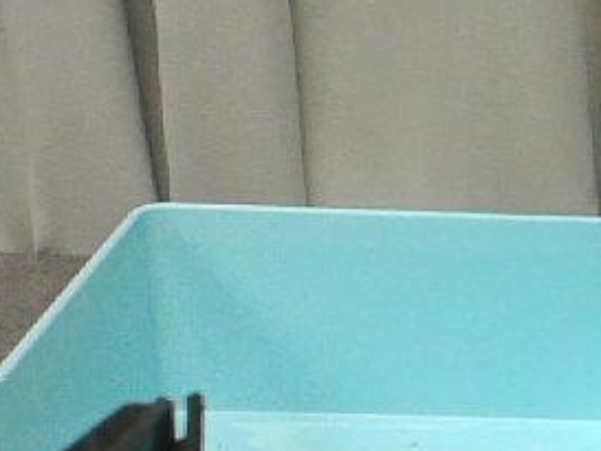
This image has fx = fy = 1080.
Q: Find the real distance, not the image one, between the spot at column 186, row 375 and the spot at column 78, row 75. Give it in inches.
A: My estimate is 9.2 inches.
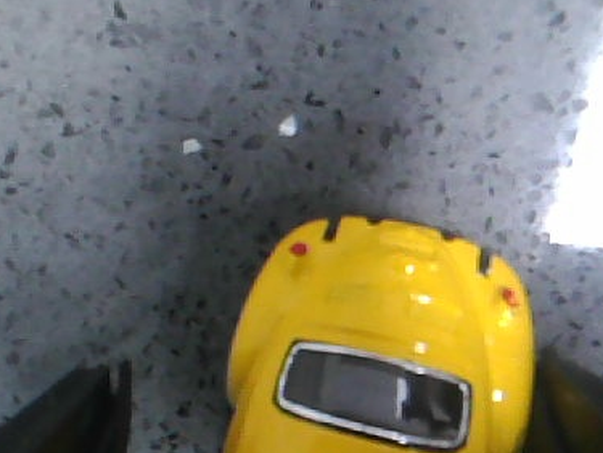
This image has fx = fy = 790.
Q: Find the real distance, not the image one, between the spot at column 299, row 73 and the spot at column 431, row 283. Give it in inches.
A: My estimate is 1.9 inches.
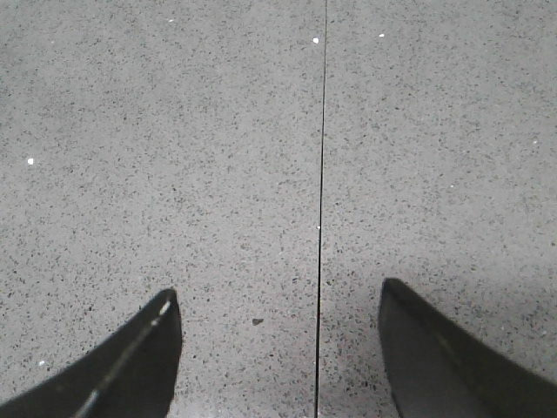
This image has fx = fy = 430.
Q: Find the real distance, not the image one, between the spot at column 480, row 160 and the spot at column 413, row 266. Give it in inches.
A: My estimate is 3.8 inches.
